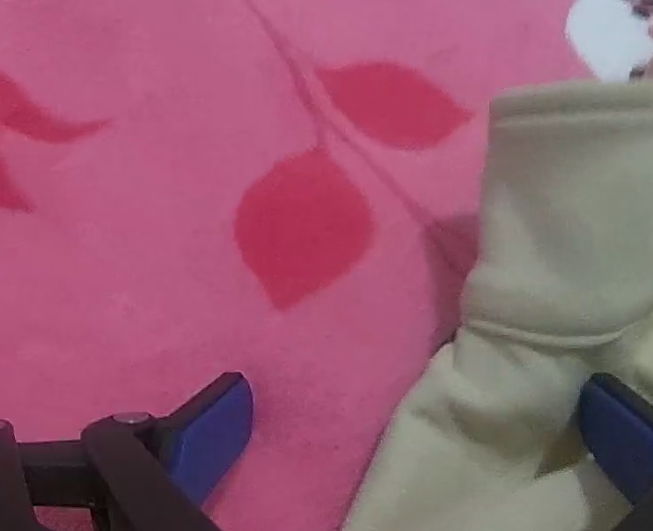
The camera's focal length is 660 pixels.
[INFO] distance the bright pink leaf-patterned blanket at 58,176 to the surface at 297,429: 11 centimeters
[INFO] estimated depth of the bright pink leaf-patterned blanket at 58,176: 20 centimeters
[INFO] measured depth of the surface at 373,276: 19 centimeters
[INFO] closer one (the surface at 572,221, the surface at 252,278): The surface at 572,221
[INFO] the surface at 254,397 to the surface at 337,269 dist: 5 centimeters
